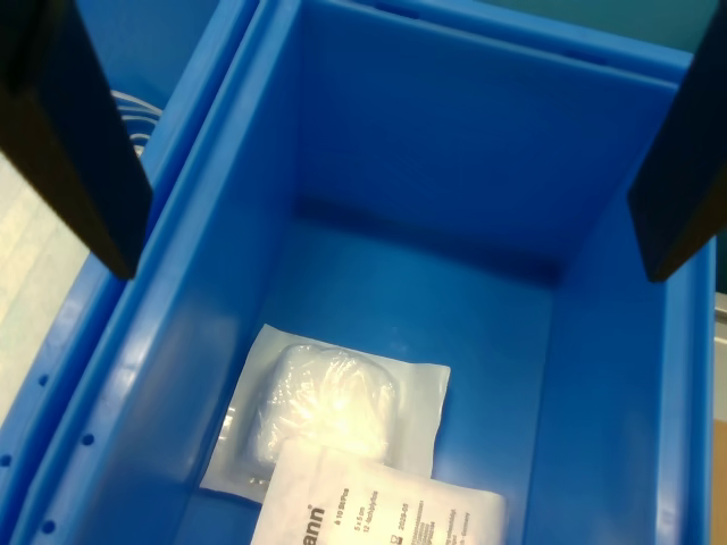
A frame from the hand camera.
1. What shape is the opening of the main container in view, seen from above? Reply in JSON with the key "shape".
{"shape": "rectangular"}
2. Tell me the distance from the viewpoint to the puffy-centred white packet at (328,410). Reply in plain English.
The puffy-centred white packet at (328,410) appears at a camera distance of 262 millimeters.
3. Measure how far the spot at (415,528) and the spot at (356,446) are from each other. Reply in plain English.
Measured in 3D, the distance from the spot at (415,528) to the spot at (356,446) is 36 millimeters.
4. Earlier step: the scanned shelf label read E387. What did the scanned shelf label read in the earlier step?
E387
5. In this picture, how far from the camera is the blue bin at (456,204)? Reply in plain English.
The depth at the blue bin at (456,204) is 307 millimeters.
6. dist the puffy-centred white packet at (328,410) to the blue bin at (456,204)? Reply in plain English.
The straight-line distance between the puffy-centred white packet at (328,410) and the blue bin at (456,204) is 107 millimeters.
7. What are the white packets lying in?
a blue bin
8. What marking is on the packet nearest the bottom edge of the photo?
dark printed text
